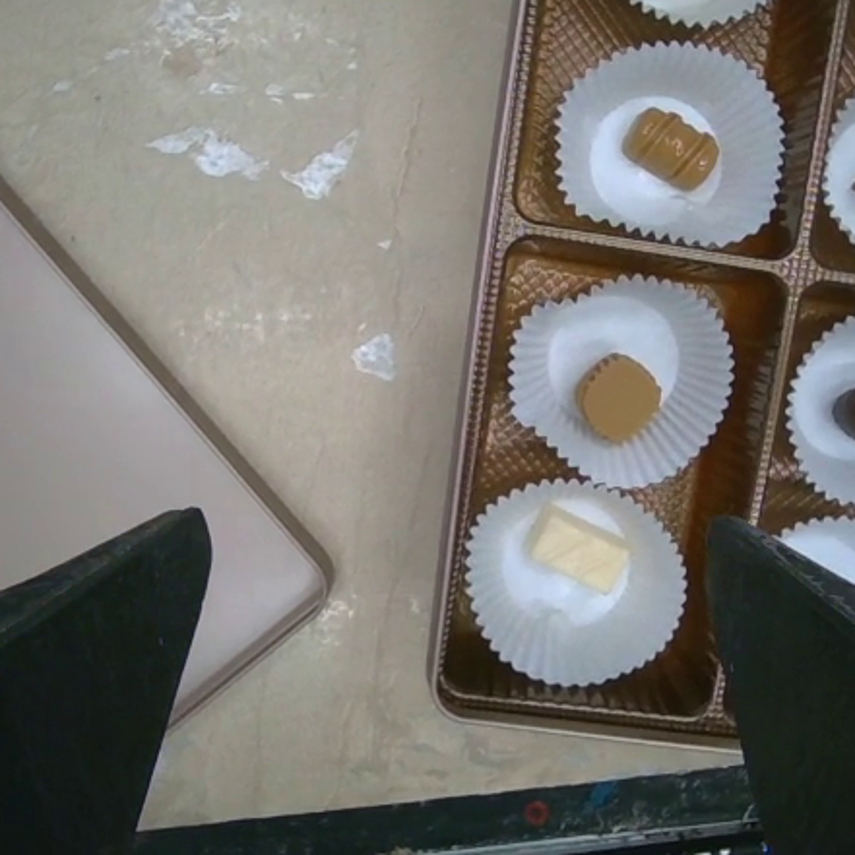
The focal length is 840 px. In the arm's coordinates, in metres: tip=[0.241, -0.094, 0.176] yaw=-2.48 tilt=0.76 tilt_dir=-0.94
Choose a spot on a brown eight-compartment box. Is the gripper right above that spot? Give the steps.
Brown eight-compartment box: pixel (790, 282)
Going straight down, the gripper lands at: (458, 443)
Error right in the image ≈ 0.106 m
Error up in the image ≈ 0.051 m
Image right, in the arm's axes = (cos(yaw), sin(yaw)) = (cos(-2.48), sin(-2.48)) = (-0.789, -0.614)
Image up, in the arm's axes = (-sin(yaw), cos(yaw)) = (0.614, -0.789)
Move = error right × image right + error up × image up = 0.106 × (-0.789, -0.614) + 0.051 × (0.614, -0.789) = (-0.052, -0.105) m
Target = tip + move = (0.241, -0.094) + (-0.052, -0.105) = (0.189, -0.199) m
Distance to move = √((-0.052)² + (-0.105)²) = 0.117 m
Lined up (within 0.02 m)? 0.117 ≥ 0.02, so no
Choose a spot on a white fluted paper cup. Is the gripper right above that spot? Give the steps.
White fluted paper cup: pixel (693, 80)
Going straight down, the gripper lands at: (458, 443)
Error right in the image ≈ 0.080 m
Error up in the image ≈ 0.120 m
Image right, in the arm's axes = (cos(yaw), sin(yaw)) = (cos(-2.48), sin(-2.48)) = (-0.789, -0.614)
Image up, in the arm's axes = (-sin(yaw), cos(yaw)) = (0.614, -0.789)
Move = error right × image right + error up × image up = 0.080 × (-0.789, -0.614) + 0.120 × (0.614, -0.789) = (0.011, -0.144) m
Target = tip + move = (0.241, -0.094) + (0.011, -0.144) = (0.252, -0.238) m
Distance to move = √(0.011² + (-0.144)²) = 0.144 m
Lined up (within 0.02 m)? 0.144 ≥ 0.02, so no
